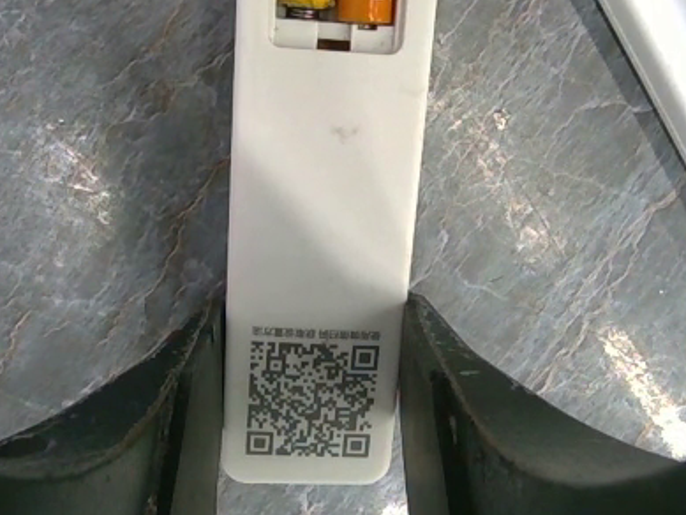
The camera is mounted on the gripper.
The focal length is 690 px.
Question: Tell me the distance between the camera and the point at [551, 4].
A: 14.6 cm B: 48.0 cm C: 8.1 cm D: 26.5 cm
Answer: A: 14.6 cm

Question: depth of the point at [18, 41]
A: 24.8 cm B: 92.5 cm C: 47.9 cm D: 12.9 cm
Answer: D: 12.9 cm

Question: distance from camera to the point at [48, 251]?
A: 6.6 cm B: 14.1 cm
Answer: B: 14.1 cm

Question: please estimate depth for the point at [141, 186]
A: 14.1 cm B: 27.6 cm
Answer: A: 14.1 cm

